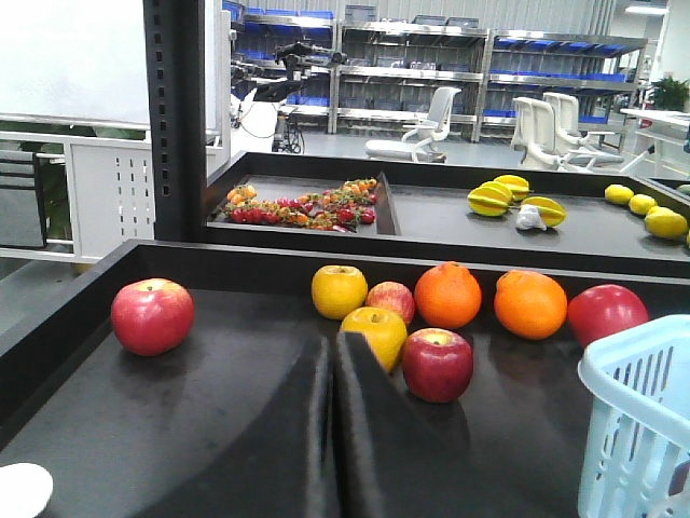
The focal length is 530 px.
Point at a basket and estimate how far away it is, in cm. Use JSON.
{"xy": [637, 432], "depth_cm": 38.5}
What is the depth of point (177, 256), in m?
0.83
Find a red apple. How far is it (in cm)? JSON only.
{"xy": [436, 364], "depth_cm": 57.2}
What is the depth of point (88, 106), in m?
1.56
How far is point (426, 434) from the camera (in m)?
0.08
